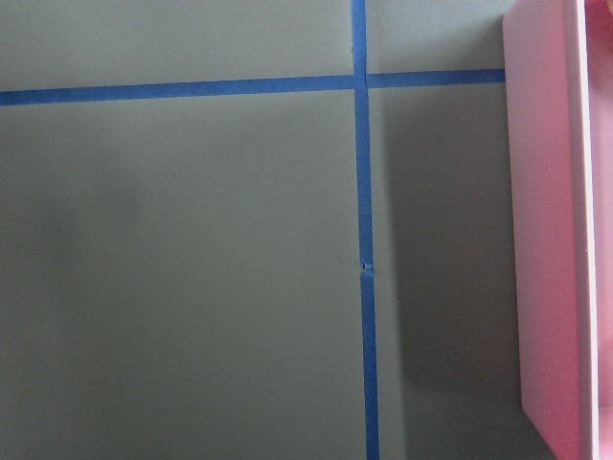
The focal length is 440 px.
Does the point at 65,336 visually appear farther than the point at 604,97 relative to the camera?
Yes

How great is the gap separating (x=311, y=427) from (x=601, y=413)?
0.222 metres

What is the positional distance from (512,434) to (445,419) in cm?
5.4

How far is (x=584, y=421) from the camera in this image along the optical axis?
0.245 m

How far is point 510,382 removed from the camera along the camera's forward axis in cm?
33.9

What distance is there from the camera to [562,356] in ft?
0.859

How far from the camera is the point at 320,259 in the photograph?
1.086ft

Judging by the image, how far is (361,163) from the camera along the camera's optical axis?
12.75 inches

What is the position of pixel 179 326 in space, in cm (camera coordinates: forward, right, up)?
(33.7, -9.6, -7.2)

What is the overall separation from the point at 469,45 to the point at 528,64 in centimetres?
5.2

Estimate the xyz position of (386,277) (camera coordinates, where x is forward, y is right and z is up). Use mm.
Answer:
(332, 60, -34)

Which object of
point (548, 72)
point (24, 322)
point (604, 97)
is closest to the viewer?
point (548, 72)

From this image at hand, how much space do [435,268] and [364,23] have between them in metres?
0.184

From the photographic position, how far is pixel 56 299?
335 mm

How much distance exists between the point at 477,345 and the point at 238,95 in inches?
10.11

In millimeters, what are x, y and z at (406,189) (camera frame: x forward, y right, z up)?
(326, 73, 31)

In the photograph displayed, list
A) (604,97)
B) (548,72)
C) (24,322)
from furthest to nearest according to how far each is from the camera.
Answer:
(24,322)
(604,97)
(548,72)

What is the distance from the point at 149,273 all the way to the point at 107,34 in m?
0.175

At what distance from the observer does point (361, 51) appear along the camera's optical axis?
0.316m

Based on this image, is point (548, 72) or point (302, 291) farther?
point (302, 291)

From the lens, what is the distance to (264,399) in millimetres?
341

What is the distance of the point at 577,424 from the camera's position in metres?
0.251
